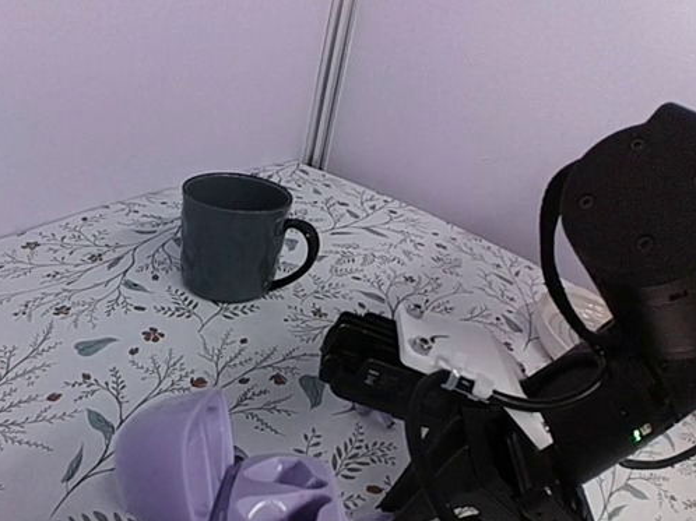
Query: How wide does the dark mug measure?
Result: 11 cm.
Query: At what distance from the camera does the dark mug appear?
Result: 35 cm.
